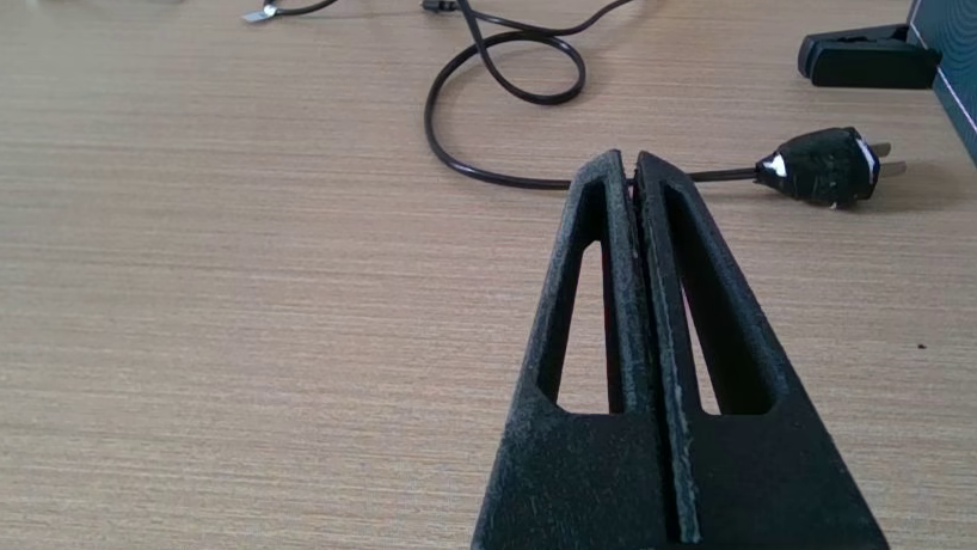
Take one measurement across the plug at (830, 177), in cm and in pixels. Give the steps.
True size ~ 3.1 cm
Endpoints: (819, 131), (838, 207)
Apparent size = sqrt((838 - 819)**2 + (207 - 131)**2) = 78 px
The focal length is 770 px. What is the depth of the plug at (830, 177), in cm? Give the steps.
Distance = focal length * true size / apparent size = 770 * 3.1 / 78 = 30.6 cm
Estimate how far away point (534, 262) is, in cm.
27.7
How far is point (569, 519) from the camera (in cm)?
6.8
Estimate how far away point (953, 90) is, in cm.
34.6
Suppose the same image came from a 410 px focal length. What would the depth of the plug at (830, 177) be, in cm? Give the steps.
Distance = focal length * true size / apparent size = 410 * 3.1 / 78 = 16.3 cm
